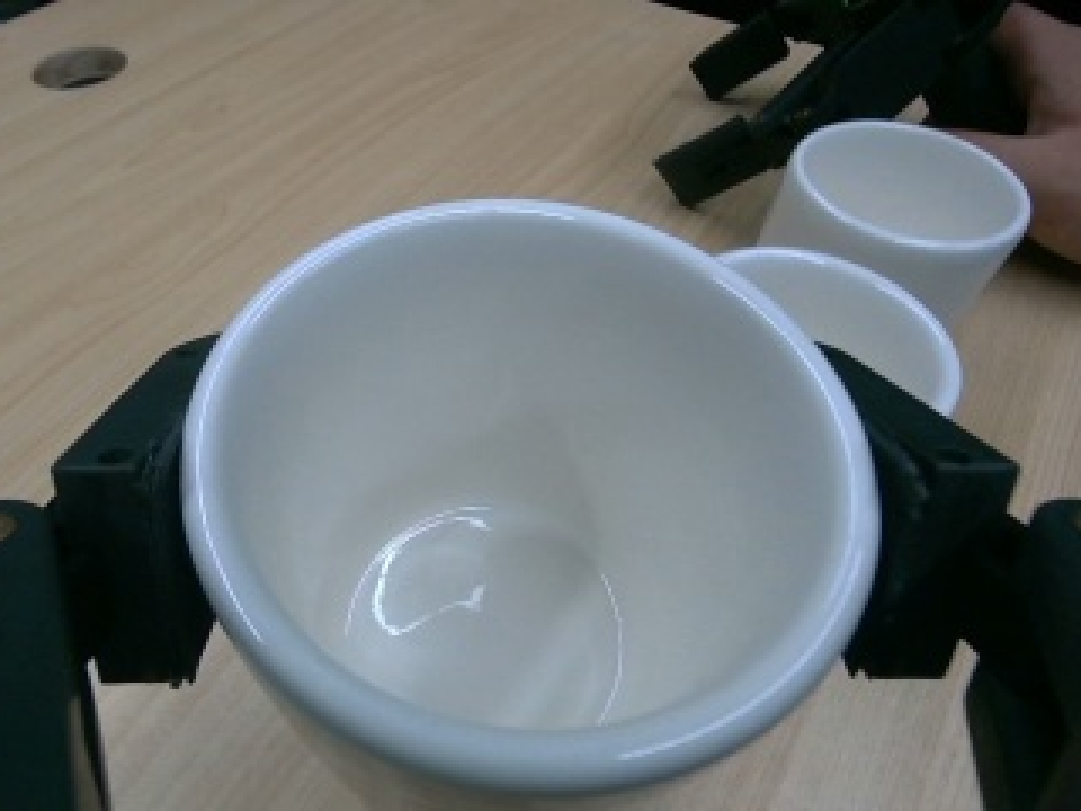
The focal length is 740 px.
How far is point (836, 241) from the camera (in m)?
0.196
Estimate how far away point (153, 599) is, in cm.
7.6
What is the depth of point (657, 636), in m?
0.104
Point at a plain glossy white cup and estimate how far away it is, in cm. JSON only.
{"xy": [535, 515], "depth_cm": 12.7}
